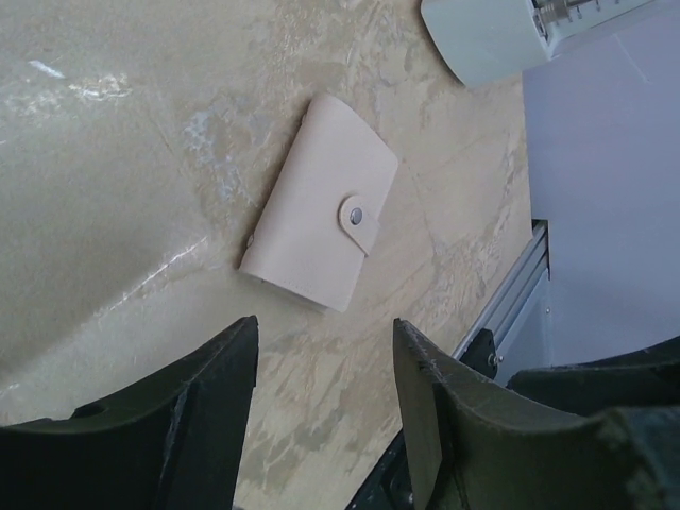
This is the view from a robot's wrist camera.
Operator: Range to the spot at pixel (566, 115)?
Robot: 45.2 centimeters
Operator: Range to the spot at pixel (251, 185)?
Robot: 20.8 centimeters
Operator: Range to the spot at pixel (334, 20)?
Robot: 23.2 centimeters
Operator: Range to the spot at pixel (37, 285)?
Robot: 14.7 centimeters
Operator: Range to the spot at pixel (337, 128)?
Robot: 22.2 centimeters
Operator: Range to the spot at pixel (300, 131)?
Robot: 21.7 centimeters
